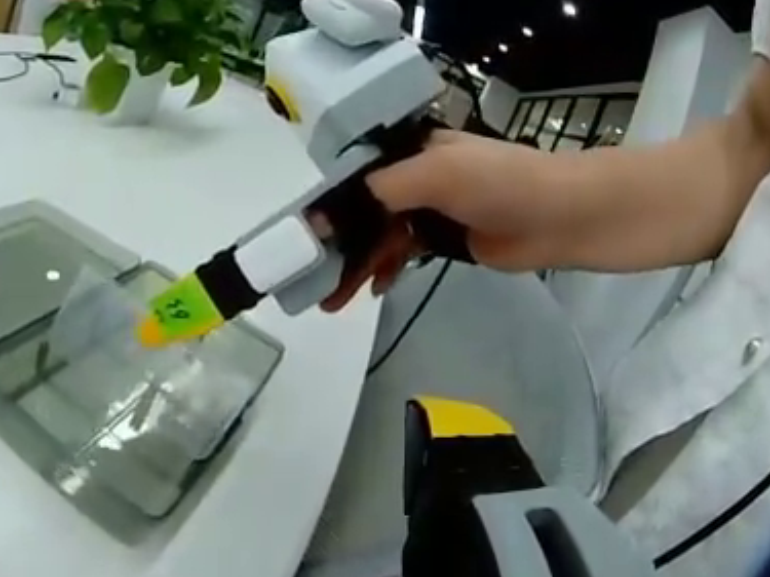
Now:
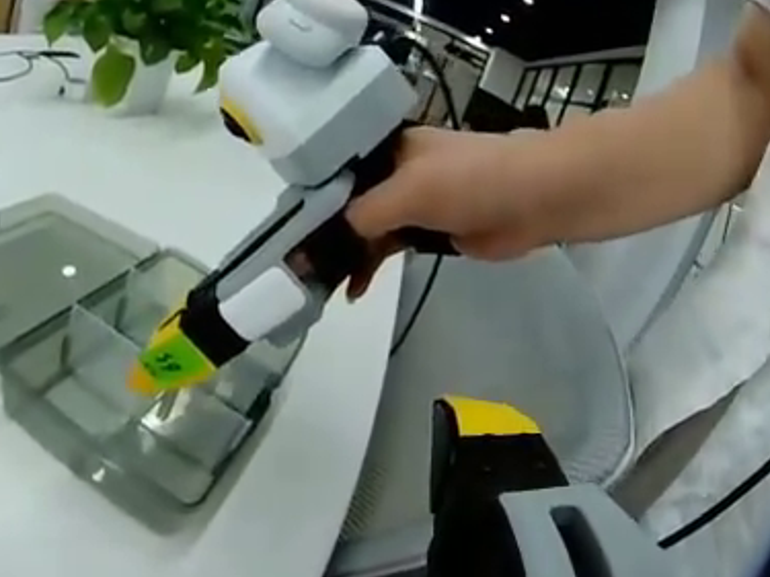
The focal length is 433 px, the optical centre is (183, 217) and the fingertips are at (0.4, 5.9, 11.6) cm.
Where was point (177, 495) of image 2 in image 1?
[144, 507]
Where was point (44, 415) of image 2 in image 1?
[16, 421]
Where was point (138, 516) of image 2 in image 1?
[105, 526]
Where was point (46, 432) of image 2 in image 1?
[18, 437]
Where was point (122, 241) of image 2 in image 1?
[104, 251]
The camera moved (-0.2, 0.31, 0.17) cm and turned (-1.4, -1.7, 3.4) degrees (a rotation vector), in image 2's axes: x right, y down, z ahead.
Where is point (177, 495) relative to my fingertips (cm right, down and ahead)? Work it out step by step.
In image 1: (144, 507)
Lens distortion: too large to triangulate
Estimated depth ≈ 14.6 cm
Right of the camera ≈ -0.2 cm
Down from the camera ≈ 11.0 cm
Offset = (right, down, depth) - fingertips = (-0.2, 11.0, 14.6) - (0.4, 5.9, 11.6) = (-0.6, 5.1, 3.0) cm
If I closed now, would that point be between the fingertips? no
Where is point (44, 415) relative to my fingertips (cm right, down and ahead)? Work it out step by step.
In image 1: (16, 421)
Lens distortion: too large to triangulate
Estimated depth ≈ 16.9 cm
Right of the camera ≈ -6.1 cm
Down from the camera ≈ 8.7 cm
Offset = (right, down, depth) - fingertips = (-6.1, 8.7, 16.9) - (0.4, 5.9, 11.6) = (-6.5, 2.8, 5.3) cm
If I closed now, would that point be between the fingertips? no
